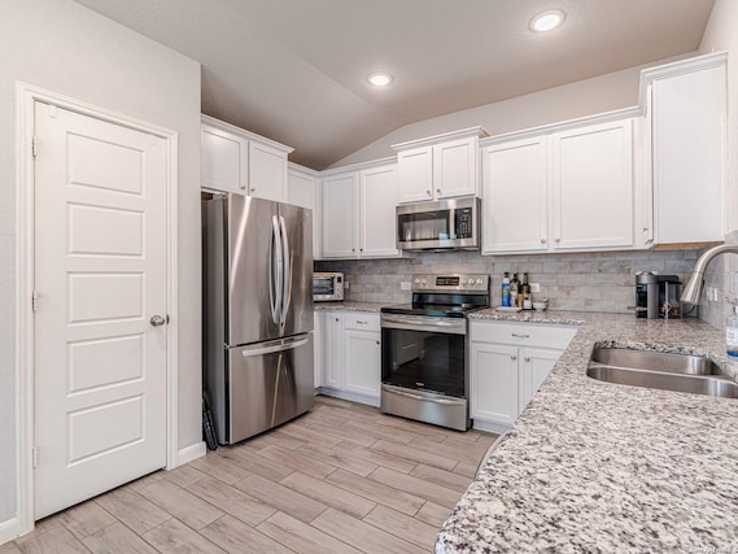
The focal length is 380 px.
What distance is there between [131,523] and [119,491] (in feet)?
1.22

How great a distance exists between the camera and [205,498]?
2147 millimetres

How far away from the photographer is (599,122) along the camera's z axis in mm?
2685

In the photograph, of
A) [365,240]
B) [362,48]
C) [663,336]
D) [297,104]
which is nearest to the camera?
[663,336]

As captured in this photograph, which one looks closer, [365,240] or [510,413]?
[510,413]

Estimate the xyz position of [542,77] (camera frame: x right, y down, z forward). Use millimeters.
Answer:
(1387, -1589, 2981)

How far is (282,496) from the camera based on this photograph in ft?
7.09

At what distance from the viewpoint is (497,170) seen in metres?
3.12

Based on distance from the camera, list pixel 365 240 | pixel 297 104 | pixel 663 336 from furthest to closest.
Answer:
pixel 365 240
pixel 297 104
pixel 663 336

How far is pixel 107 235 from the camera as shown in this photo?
220 centimetres

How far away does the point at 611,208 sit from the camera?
267 cm

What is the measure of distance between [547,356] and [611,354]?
98 cm

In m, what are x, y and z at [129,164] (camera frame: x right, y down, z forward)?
(-1.39, -0.66, 2.29)

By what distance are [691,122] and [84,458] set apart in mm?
3763

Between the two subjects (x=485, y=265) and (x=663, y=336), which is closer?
(x=663, y=336)

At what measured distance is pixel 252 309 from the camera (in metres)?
2.82

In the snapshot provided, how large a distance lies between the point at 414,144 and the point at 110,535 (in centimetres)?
331

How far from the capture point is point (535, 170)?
2963 mm

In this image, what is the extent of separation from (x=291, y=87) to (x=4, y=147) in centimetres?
187

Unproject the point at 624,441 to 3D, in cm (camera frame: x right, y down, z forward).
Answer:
(47, 30, 68)

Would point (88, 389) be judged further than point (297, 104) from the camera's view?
No

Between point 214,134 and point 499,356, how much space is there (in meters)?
2.72

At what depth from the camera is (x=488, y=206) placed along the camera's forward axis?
317cm
